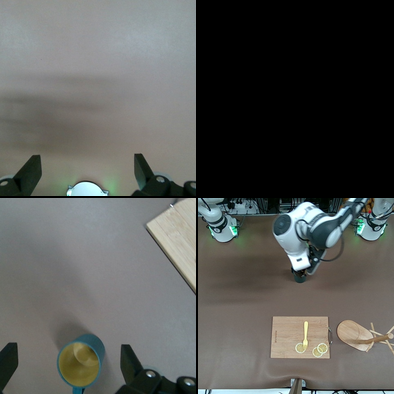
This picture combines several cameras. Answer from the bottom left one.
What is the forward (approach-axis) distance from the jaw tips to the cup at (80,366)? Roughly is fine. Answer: Roughly 20 cm.
